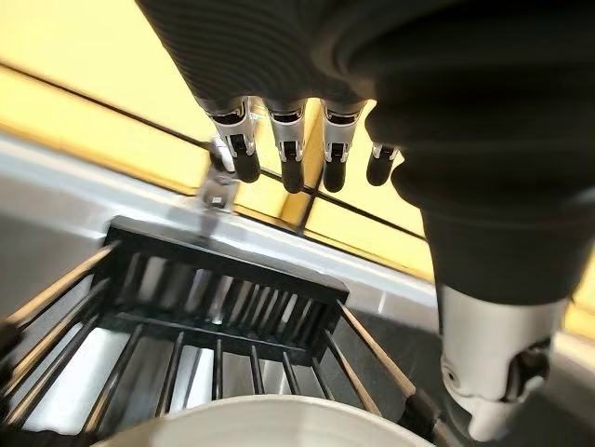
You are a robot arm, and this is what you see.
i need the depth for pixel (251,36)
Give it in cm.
about 6 cm

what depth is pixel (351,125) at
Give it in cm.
about 13 cm

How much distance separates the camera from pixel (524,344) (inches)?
about 3 in

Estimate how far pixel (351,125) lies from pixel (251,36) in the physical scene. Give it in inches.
about 3 in

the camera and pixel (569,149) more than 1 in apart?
yes

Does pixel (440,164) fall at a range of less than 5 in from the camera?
yes

